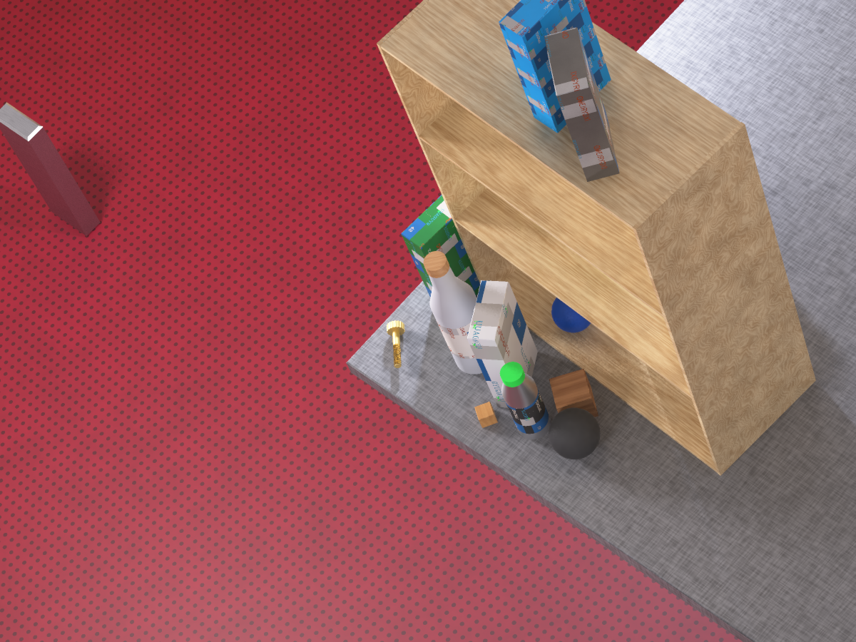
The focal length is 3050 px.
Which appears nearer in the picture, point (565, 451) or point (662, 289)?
point (662, 289)

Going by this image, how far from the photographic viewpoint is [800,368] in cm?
386.7

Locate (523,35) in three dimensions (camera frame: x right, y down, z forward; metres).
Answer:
(0.105, -0.314, 3.361)

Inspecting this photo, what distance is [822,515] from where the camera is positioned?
3.809 metres

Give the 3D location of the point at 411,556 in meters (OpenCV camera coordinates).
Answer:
(-0.027, 0.378, 4.906)

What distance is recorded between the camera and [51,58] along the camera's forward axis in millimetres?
5665

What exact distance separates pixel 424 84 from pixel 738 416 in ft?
1.879

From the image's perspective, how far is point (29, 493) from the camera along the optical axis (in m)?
5.156

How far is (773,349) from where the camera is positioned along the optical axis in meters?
3.790

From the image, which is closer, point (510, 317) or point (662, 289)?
point (662, 289)

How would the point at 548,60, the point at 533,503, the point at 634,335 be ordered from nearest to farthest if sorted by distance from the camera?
1. the point at 548,60
2. the point at 634,335
3. the point at 533,503

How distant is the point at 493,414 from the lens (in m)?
3.983

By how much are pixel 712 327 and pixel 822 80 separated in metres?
0.640

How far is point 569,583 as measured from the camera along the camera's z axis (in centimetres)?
480.8

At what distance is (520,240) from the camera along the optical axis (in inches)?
153.85

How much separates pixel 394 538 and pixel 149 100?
1.075 meters

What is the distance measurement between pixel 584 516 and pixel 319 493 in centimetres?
118.1
